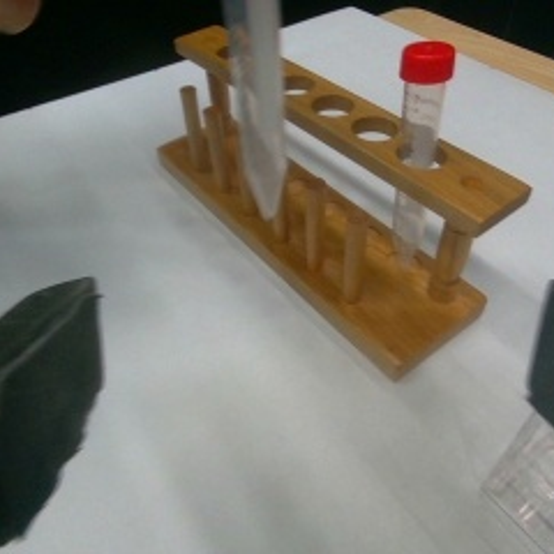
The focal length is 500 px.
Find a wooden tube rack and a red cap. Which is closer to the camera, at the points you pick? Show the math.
Wooden tube rack: pixel (400, 305), depth ~ 25.9 cm
Red cap: pixel (425, 56), depth ~ 19.3 cm
Comparison: 19.3 < 25.9
Answer: red cap
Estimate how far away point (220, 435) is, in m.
0.232
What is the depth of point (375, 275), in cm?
27.4
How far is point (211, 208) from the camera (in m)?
0.338
